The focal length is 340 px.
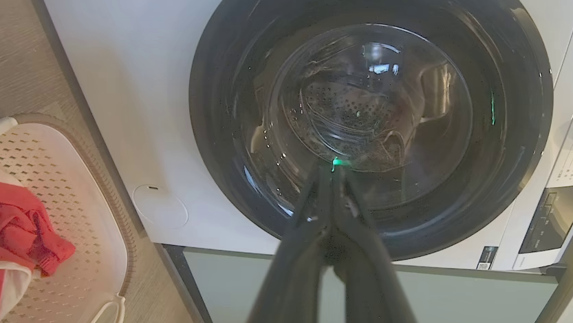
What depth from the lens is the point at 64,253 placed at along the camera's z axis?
51.7 centimetres

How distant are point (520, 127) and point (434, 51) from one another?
14.4 cm

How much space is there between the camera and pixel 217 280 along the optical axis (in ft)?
2.72

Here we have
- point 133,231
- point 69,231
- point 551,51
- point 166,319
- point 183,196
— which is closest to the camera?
point 551,51

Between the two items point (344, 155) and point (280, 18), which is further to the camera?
point (344, 155)

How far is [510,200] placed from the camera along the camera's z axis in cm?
43.8

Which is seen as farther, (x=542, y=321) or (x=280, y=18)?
(x=542, y=321)

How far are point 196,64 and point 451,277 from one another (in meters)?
0.59

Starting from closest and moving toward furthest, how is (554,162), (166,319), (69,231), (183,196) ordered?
1. (554,162)
2. (69,231)
3. (183,196)
4. (166,319)

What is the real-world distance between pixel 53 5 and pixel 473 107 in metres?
0.59

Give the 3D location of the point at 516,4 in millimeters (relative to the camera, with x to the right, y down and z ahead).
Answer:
(233, -160, 298)

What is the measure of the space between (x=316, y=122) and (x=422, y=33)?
20.1 cm

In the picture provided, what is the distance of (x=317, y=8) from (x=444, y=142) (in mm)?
255

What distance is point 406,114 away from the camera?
0.46m

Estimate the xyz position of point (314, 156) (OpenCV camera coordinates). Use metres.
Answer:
(0.045, -0.007, 0.544)

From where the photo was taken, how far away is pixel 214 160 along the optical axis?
1.714 ft

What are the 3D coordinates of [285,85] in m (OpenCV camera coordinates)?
(-0.001, -0.107, 0.473)

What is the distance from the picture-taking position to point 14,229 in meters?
0.45

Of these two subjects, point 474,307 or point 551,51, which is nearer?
point 551,51

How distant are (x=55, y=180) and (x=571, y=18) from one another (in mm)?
652

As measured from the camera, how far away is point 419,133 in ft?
1.53

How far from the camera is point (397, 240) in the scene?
21.22 inches

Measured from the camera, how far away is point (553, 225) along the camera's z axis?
1.608ft
